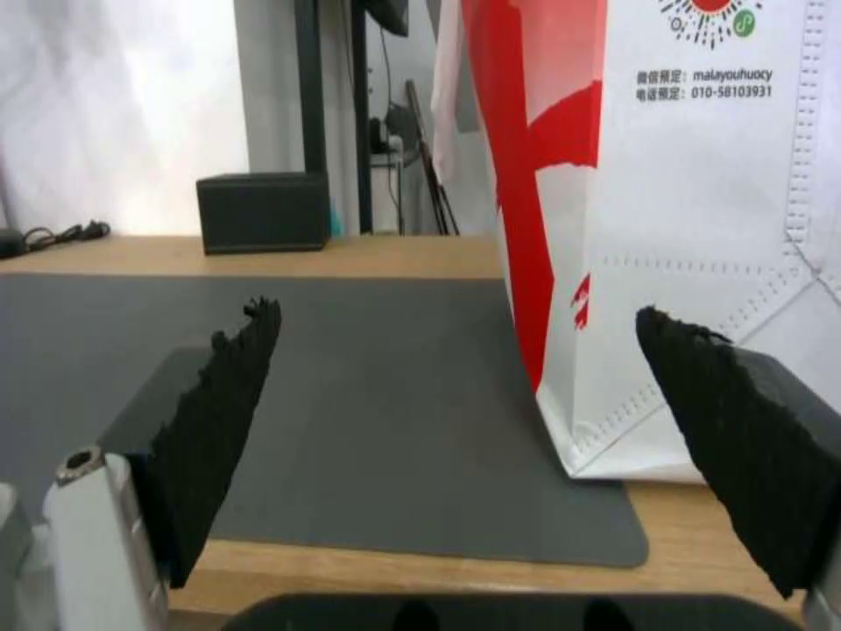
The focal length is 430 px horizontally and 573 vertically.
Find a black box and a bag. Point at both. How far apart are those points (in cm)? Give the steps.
Black box: pixel (252, 211), depth ≈ 71.4 cm
Bag: pixel (655, 141), depth ≈ 20.0 cm
Gap in the image plane ≈ 40.0 cm
Depth gap = 71.4 − 20.0 = 51.4 cm
Total distance = √(gap in the image plane² + depth gap²) = √(40.0² + 51.4²) = 65.1 cm
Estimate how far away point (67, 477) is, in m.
0.067
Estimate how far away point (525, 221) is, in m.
0.237
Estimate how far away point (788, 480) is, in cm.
7.8
